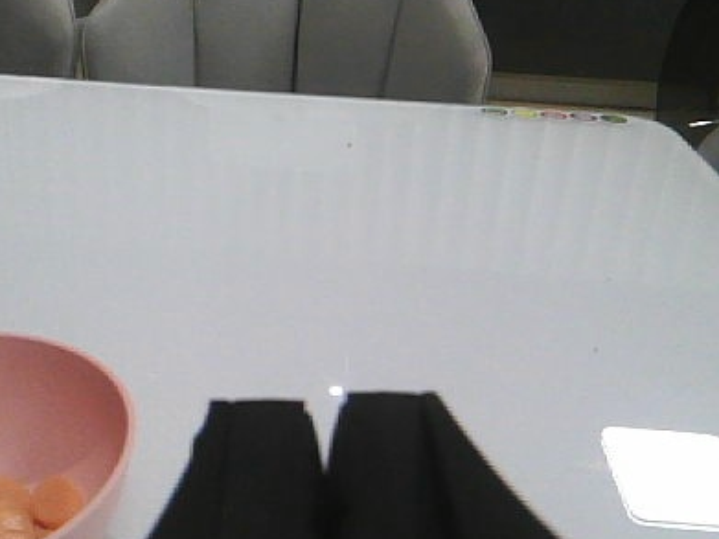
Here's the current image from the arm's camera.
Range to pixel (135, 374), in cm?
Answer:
45.1 cm
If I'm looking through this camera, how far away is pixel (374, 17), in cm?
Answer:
111.9 cm
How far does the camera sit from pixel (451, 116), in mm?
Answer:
858 mm
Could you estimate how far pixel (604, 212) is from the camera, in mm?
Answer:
687 mm
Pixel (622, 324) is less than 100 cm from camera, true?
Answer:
Yes
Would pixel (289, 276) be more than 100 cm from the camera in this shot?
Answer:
No
